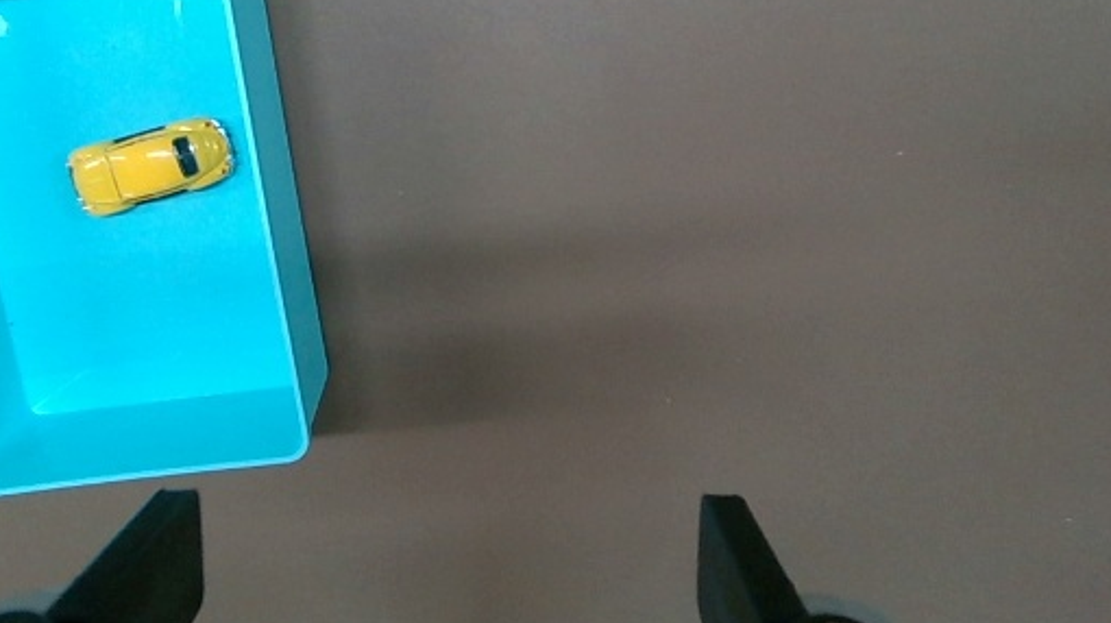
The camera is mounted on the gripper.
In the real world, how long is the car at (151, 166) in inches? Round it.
Looks like 4 inches.
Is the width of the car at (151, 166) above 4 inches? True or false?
false
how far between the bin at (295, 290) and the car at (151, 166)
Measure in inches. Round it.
That's roughly 5 inches.
